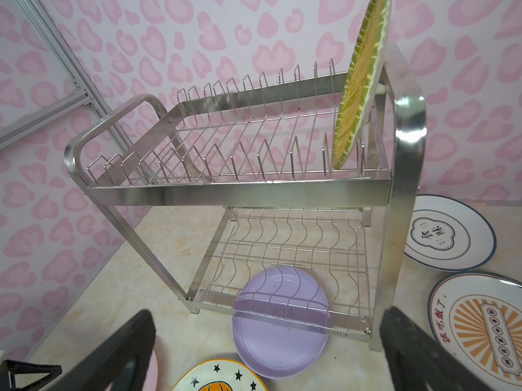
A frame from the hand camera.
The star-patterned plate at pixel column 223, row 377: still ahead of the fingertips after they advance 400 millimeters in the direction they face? No.
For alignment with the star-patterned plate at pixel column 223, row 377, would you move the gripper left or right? left
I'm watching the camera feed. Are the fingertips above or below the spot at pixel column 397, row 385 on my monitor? Above.
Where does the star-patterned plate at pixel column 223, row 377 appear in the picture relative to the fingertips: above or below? Below.
